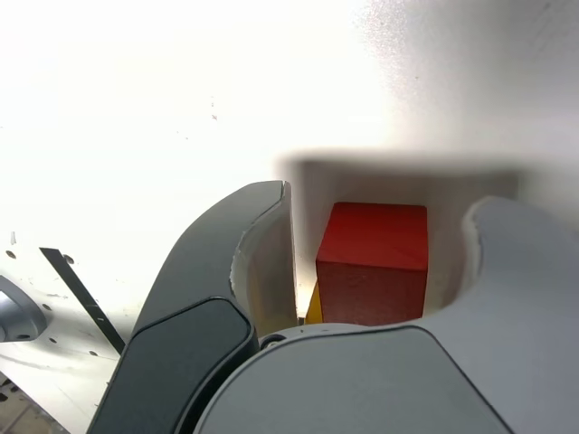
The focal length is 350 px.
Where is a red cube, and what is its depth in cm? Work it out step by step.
Pixel: (373, 253)
Endpoints: (316, 262), (427, 266)
Span in the image = √((427 - 316)² + (266 - 262)²) = 111 px
Real span ≈ 3.8 cm
Distance = focal length · real span / span in the image = 350 · 3.8 / 111 = 12.0 cm
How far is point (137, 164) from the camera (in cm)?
18.5
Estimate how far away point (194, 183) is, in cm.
18.1
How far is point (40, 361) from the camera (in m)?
0.423
